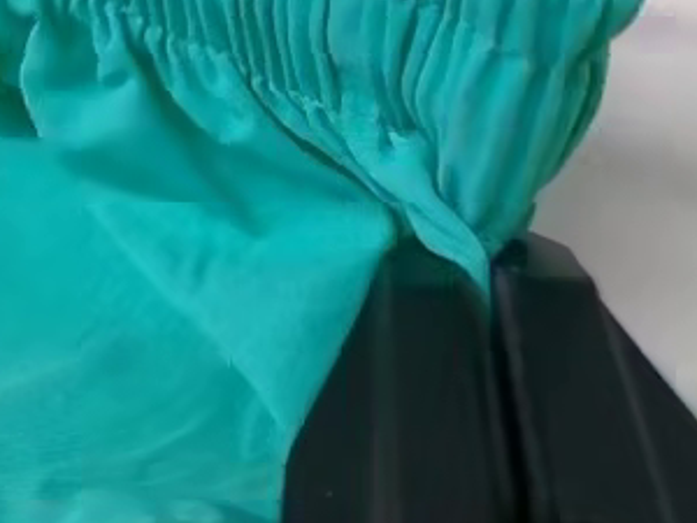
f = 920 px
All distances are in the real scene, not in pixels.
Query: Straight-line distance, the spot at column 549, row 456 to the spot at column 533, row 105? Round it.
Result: 0.03 metres
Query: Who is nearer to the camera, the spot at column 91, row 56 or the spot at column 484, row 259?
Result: the spot at column 484, row 259
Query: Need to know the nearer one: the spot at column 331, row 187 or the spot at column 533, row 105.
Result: the spot at column 533, row 105
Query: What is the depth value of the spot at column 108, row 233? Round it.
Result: 0.11 metres
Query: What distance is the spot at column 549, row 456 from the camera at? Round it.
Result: 0.06 metres
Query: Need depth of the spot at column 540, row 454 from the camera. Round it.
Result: 0.06 metres
